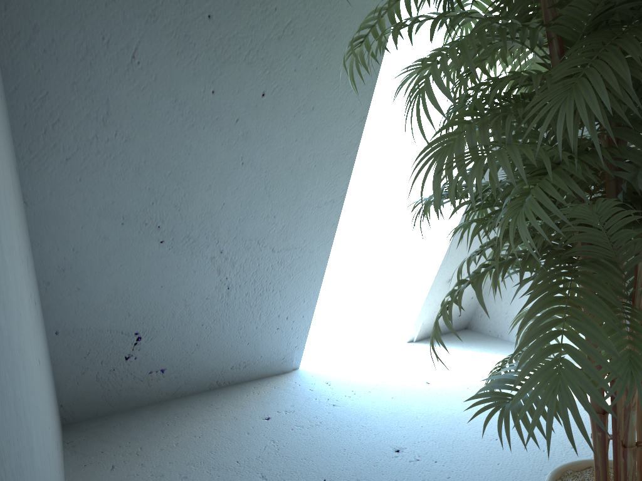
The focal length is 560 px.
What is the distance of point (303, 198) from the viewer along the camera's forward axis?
2.11m

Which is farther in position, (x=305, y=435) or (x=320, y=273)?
(x=320, y=273)

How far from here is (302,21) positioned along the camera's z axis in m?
1.65

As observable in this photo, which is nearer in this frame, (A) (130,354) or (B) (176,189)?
(B) (176,189)

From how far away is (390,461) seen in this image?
1.85 m

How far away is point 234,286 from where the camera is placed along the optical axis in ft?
7.45

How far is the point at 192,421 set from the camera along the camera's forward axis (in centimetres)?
232

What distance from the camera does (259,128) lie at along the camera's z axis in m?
1.82

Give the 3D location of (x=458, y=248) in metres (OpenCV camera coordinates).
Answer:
(0.68, 0.04, 2.76)

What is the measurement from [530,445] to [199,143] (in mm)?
1490

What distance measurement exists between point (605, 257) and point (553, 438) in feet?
3.82

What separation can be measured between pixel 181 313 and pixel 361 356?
1122 mm

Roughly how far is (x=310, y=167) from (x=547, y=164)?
1.23m

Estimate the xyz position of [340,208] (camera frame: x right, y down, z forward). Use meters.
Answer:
(0.08, -0.13, 2.23)

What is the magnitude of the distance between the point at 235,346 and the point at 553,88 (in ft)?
6.48

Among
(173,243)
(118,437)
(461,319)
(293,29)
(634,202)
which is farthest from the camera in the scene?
(461,319)

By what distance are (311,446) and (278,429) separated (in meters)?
0.21

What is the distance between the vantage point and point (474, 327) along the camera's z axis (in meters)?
3.28

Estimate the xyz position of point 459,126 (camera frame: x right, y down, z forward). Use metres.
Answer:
(0.24, -0.20, 0.97)

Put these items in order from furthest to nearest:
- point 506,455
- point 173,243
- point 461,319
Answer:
1. point 461,319
2. point 173,243
3. point 506,455

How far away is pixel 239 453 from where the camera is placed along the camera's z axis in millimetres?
2004

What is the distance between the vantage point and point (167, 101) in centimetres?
163

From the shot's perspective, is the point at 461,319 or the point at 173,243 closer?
the point at 173,243
